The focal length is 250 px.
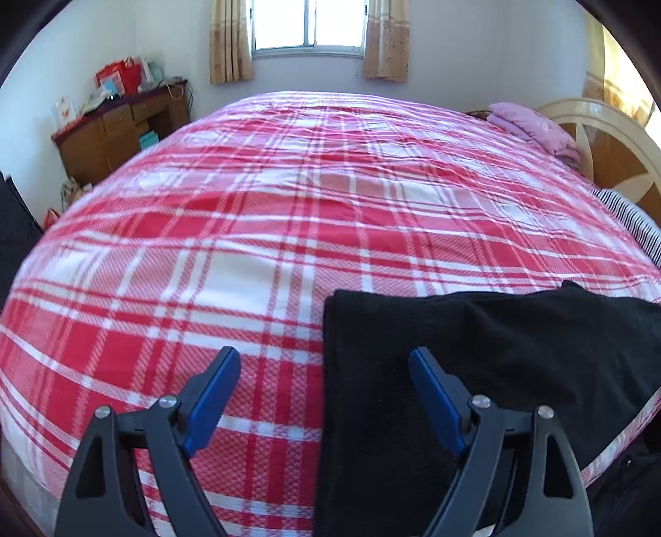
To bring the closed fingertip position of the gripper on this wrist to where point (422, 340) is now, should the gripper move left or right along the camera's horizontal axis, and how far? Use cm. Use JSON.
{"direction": "right", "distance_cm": 4.9}

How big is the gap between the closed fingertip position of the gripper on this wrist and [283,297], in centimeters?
3.5

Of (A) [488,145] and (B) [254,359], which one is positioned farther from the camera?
(A) [488,145]

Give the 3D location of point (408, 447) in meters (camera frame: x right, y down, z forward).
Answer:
(0.036, 0.069, 0.084)

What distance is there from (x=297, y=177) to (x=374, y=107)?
62.9cm

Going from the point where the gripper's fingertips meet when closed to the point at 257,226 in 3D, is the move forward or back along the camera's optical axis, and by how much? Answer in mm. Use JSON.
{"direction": "forward", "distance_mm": 49}

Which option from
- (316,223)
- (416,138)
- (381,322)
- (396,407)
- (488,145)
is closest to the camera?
(396,407)

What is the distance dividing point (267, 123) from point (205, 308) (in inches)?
16.64

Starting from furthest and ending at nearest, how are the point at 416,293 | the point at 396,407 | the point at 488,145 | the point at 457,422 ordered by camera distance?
the point at 488,145 → the point at 416,293 → the point at 396,407 → the point at 457,422

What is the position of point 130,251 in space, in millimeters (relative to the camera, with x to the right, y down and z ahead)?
(-134, -21, 138)

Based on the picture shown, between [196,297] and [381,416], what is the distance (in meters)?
0.111

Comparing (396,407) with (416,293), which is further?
(416,293)

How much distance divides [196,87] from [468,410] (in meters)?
2.352

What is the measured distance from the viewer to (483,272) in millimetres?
166

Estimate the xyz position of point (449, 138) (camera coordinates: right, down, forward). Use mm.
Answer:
(289, -326, 456)

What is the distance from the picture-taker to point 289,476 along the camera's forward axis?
81 millimetres

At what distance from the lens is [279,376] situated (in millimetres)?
110

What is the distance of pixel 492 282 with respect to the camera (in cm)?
16.0

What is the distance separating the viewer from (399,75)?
4.289 feet

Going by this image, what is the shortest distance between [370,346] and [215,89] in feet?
7.297

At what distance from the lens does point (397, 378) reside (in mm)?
103

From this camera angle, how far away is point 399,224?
0.196m

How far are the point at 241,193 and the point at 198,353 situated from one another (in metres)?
0.151

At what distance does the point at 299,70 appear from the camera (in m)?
1.386

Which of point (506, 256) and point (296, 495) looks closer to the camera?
point (296, 495)

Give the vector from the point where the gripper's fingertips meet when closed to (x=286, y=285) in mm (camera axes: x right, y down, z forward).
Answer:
(-21, -33, 12)

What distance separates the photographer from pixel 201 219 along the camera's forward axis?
0.179 m
